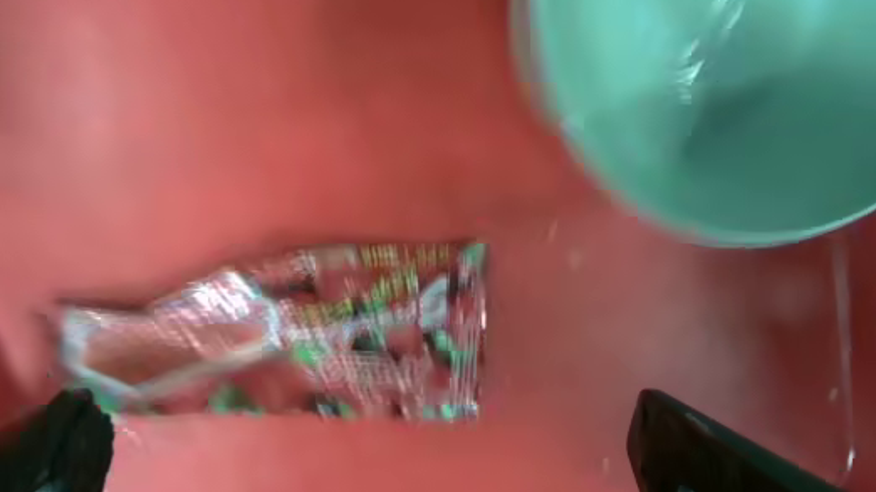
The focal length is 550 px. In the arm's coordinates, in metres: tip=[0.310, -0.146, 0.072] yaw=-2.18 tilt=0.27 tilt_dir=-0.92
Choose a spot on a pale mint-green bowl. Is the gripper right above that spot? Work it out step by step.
Pale mint-green bowl: at (710, 31)
Spot straight below the gripper: (345, 283)
Gap right in the picture: about 0.112 m
Gap up in the picture: about 0.079 m
Picture right, in the arm's axes = (cos(yaw), sin(yaw)) = (cos(-2.18), sin(-2.18)) = (-0.572, -0.820)
Picture up, in the arm's axes = (-sin(yaw), cos(yaw)) = (0.820, -0.572)
Move = gap right * picture right + gap up * picture up = 0.112 * (-0.572, -0.820) + 0.079 * (0.820, -0.572) = (0.001, -0.137) m
New position = tip + move = (0.310, -0.146) + (0.001, -0.137) = (0.311, -0.283) m
Length of the move = sqrt(0.001^2 + (-0.137)^2) = 0.137 m
Lined up (within 0.02 m)? 0.137 >= 0.02, so no
